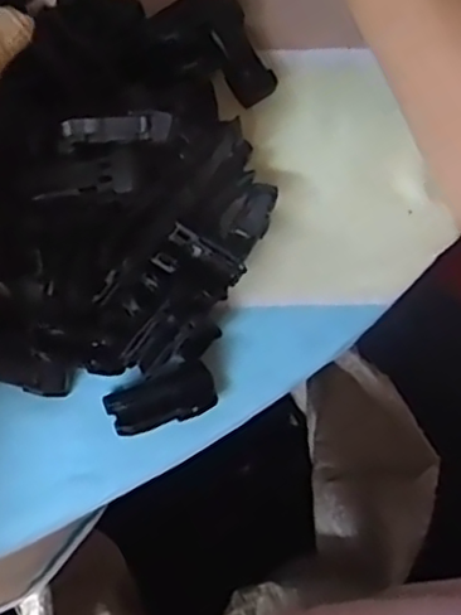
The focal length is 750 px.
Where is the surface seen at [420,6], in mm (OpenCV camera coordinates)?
(79, -125, 305)

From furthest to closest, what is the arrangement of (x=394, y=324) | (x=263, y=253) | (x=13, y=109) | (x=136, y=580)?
1. (x=394, y=324)
2. (x=136, y=580)
3. (x=263, y=253)
4. (x=13, y=109)

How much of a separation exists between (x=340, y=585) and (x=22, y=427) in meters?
0.28

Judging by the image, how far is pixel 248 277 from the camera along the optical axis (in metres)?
0.37

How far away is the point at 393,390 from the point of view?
53.9 cm

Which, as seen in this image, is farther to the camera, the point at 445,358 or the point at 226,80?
the point at 445,358

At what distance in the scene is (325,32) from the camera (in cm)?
39.7

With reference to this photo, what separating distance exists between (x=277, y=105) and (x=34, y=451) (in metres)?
0.21

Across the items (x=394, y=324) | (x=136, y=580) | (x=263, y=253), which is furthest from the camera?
(x=394, y=324)

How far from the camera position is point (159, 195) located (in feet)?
1.01

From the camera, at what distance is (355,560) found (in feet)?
1.79

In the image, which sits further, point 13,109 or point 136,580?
point 136,580

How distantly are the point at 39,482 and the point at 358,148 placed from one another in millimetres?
219

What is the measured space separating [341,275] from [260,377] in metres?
0.07

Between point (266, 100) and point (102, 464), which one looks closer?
point (102, 464)

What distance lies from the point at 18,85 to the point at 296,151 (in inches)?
5.99

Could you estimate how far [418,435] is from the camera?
54.3cm

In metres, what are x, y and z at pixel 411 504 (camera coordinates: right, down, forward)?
(0.116, 0.125, 0.535)

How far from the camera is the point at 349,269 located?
380mm

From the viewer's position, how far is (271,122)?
1.266 feet

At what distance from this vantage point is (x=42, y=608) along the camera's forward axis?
0.52 meters

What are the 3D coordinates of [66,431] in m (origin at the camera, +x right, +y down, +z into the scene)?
(-0.072, 0.053, 0.337)

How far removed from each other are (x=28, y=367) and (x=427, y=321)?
0.46m
